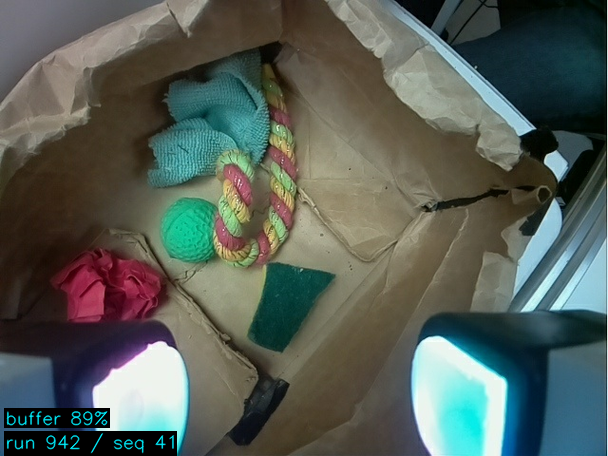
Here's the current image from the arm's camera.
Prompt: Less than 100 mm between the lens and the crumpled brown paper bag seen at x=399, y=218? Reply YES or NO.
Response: NO.

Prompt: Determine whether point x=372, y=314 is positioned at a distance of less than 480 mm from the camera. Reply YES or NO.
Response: YES.

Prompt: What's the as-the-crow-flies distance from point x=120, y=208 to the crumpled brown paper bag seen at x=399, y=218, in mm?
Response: Roughly 201 mm in a straight line.

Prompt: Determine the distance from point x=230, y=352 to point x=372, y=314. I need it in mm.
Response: It's about 101 mm.

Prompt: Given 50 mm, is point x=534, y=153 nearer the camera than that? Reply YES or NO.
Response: NO.

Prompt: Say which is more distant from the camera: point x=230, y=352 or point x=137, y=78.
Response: Point x=230, y=352 is more distant.

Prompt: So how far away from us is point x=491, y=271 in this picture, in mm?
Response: The camera is 103 mm from point x=491, y=271.

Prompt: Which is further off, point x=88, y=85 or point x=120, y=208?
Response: Point x=120, y=208.

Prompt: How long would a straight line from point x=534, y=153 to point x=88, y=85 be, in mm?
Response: Just about 174 mm.

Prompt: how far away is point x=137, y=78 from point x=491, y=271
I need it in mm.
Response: Looks like 188 mm.

